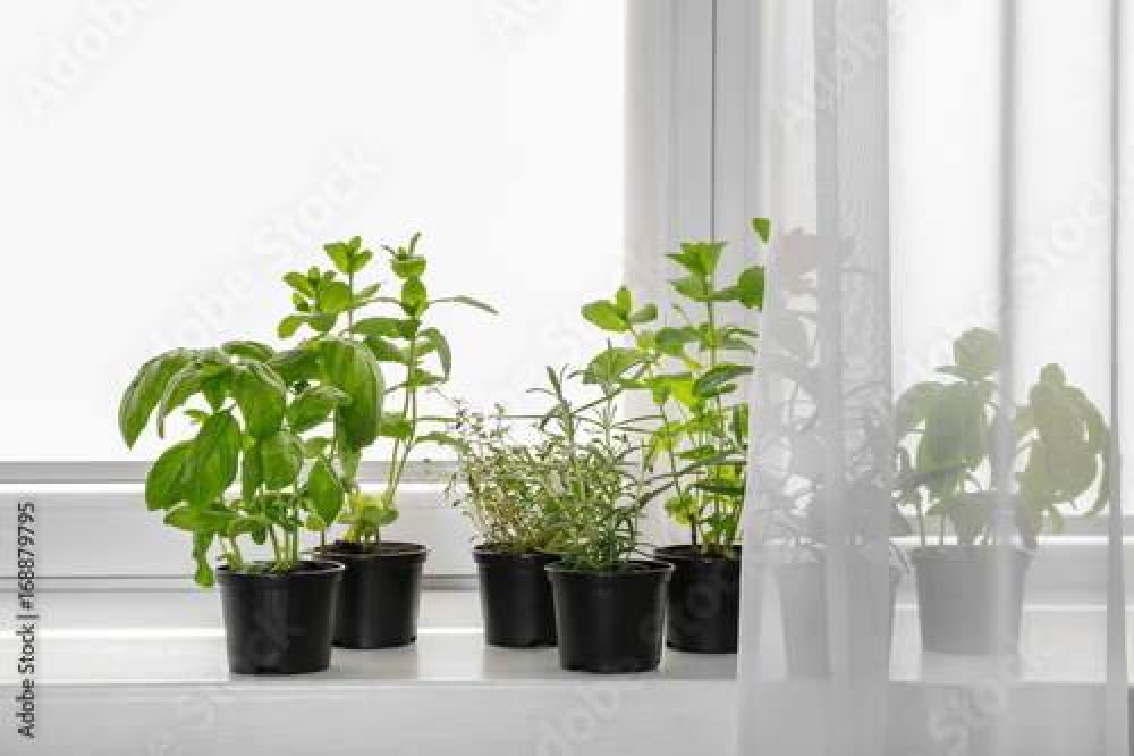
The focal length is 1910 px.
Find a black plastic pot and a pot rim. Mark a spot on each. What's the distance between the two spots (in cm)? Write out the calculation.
Black plastic pot: at (815, 618), depth ≈ 156.7 cm
Pot rim: at (282, 575), depth ≈ 167.9 cm
Offset across the image ≈ 45.4 cm
Depth offset = 167.9 - 156.7 = 11.2 cm
Total distance = √(offset across the image² + depth offset²) = √(45.4² + 11.2²) = 46.8 cm
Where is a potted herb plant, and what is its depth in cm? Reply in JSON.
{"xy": [697, 432], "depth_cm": 181.8}
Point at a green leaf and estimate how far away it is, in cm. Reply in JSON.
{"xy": [1062, 441], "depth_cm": 156.9}
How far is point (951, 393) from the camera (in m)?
1.57
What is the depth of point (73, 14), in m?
2.01
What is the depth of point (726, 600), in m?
1.80
